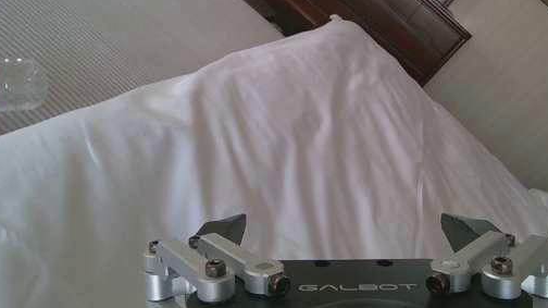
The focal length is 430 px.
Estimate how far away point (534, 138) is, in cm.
348.2
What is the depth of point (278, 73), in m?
0.76
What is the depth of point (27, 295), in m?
0.22
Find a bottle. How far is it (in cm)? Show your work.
Pixel: (7, 85)
Endpoints: (9, 59), (9, 110)
Size in the image = 110 − 59 = 51 px
True size ≈ 6.1 cm
Depth = focal length × true size ÷ size in the image = 430 × 6.1 ÷ 51 = 51.4 cm
